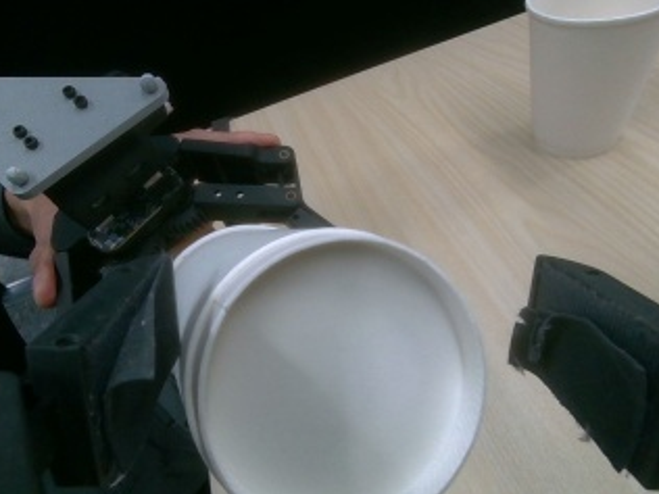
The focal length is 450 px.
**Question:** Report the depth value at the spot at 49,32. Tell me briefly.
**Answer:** Relative to the camera, the spot at 49,32 sits at a depth of 475 mm.

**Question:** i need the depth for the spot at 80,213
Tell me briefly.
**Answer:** The spot at 80,213 sits 166 mm from the camera.

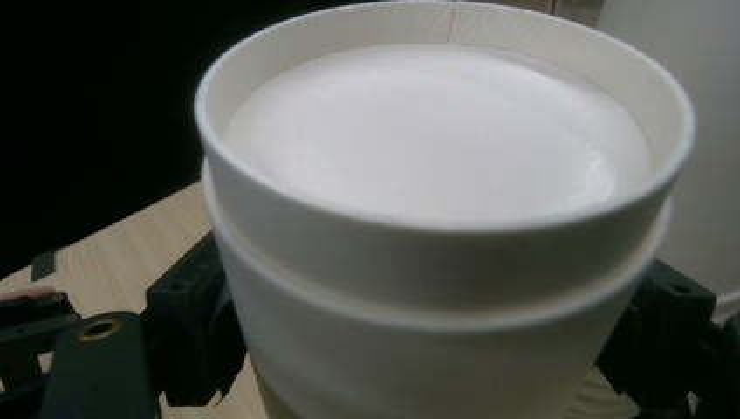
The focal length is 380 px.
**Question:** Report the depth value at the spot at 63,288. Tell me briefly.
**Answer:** Relative to the camera, the spot at 63,288 sits at a depth of 383 mm.

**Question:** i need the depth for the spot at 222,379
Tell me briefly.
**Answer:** The spot at 222,379 sits 71 mm from the camera.

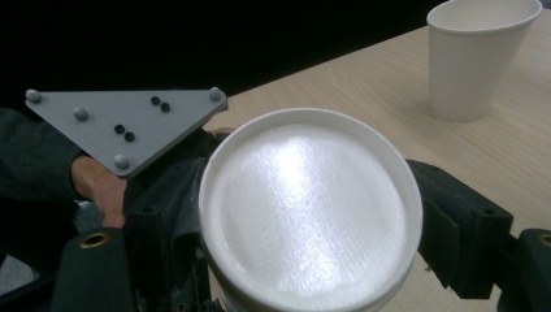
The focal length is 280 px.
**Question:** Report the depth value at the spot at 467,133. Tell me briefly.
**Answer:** Relative to the camera, the spot at 467,133 sits at a depth of 305 mm.

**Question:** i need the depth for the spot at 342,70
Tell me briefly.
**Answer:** The spot at 342,70 sits 458 mm from the camera.

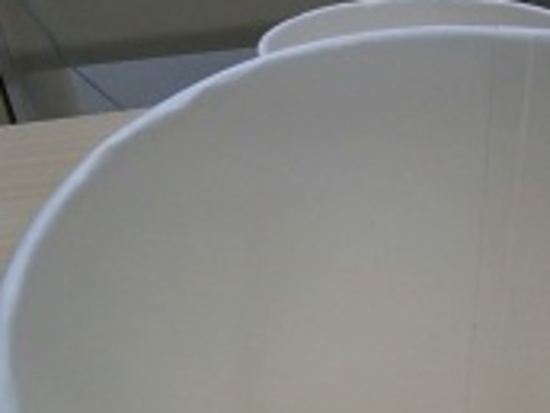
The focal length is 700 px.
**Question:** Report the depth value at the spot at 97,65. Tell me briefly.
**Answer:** Relative to the camera, the spot at 97,65 sits at a depth of 1728 mm.

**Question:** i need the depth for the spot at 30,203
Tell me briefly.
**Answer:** The spot at 30,203 sits 357 mm from the camera.

